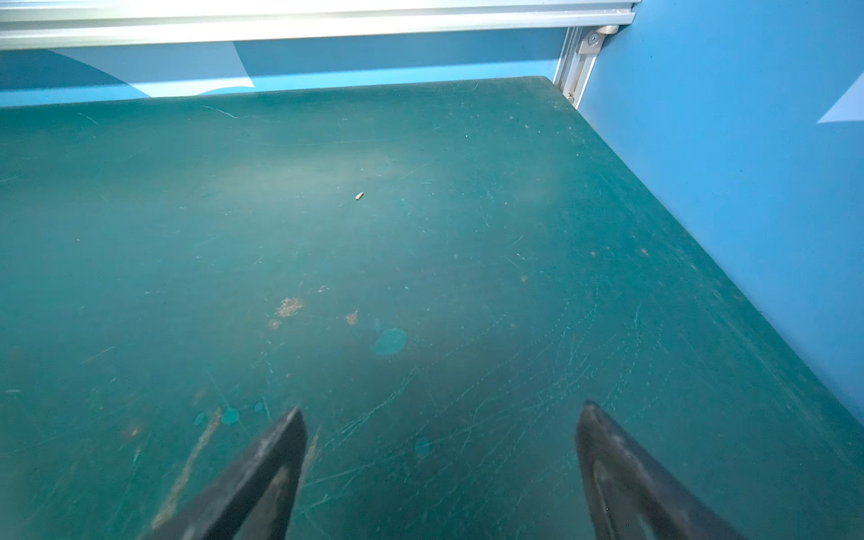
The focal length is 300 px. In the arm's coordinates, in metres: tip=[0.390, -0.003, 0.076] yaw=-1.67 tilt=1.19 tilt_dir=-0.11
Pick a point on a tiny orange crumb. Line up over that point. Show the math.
Tiny orange crumb: pixel (359, 196)
Going straight down, the gripper lands at: (427, 461)
Error right in the picture ≈ -0.059 m
Error up in the picture ≈ 0.179 m
Picture right, in the arm's axes = (cos(yaw), sin(yaw)) = (cos(-1.67), sin(-1.67)) = (-0.099, -0.995)
Picture up, in the arm's axes = (-sin(yaw), cos(yaw)) = (0.995, -0.099)
Move = error right × picture right + error up × picture up = -0.059 × (-0.099, -0.995) + 0.179 × (0.995, -0.099) = (0.184, 0.041) m
Target = tip + move = (0.390, -0.003) + (0.184, 0.041) = (0.574, 0.038) m
Length of the move = √(0.184² + 0.041²) = 0.189 m
Lined up before moving (within 0.02 m)? 0.189 ≥ 0.02, so no
